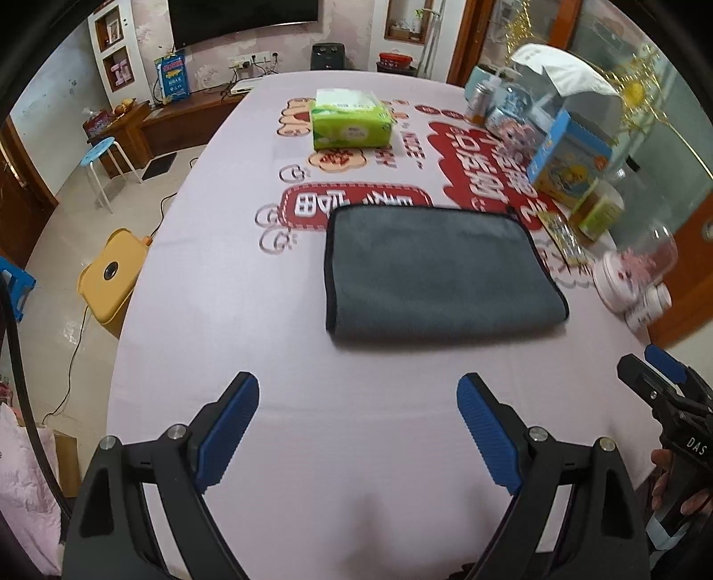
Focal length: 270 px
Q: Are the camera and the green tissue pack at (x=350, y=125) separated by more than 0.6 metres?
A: No.
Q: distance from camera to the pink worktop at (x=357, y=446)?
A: Approx. 0.228 metres.
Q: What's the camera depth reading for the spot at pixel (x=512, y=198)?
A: Approx. 0.406 metres.
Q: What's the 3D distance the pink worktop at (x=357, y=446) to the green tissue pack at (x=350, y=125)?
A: Approx. 0.447 metres.
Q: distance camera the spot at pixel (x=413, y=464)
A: Approx. 0.222 metres.
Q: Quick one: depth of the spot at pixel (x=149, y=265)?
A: Approx. 0.299 metres.
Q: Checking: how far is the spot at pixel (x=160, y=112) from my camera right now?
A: Approx. 1.346 metres.
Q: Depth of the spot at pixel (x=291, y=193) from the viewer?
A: Approx. 0.365 metres.
